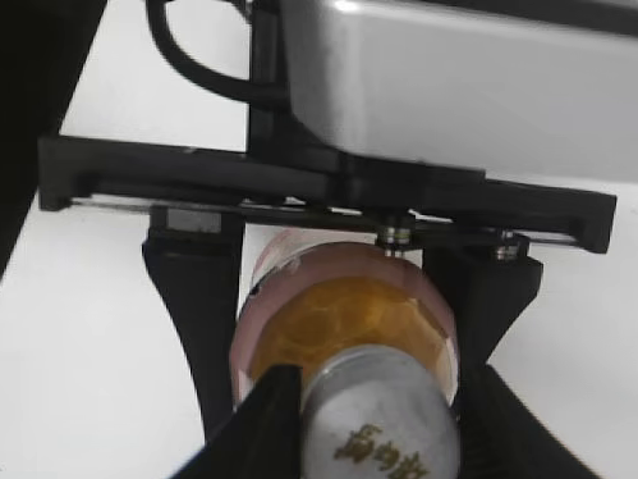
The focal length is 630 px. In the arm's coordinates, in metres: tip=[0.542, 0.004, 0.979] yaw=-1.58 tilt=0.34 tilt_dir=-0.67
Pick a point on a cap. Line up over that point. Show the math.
Cap: at (379, 445)
Spot straight below the gripper: (382, 415)
Error right in the image ~ -0.003 m
Error up in the image ~ -0.001 m
Image right, in the arm's axes = (cos(yaw), sin(yaw)) = (cos(-1.58), sin(-1.58)) = (-0.009, -1.000)
Image up, in the arm's axes = (-sin(yaw), cos(yaw)) = (1.000, -0.009)
Move = error right * image right + error up * image up = -0.003 * (-0.009, -1.000) + (-0.001) * (1.000, -0.009) = (-0.001, 0.003) m
Target = tip + move = (0.542, 0.004) + (-0.001, 0.003) = (0.541, 0.007) m
Length of the move = sqrt((-0.001)**2 + 0.003**2) = 0.003 m
Lined up before the move (within 0.02 m)? 0.003 < 0.02, so yes
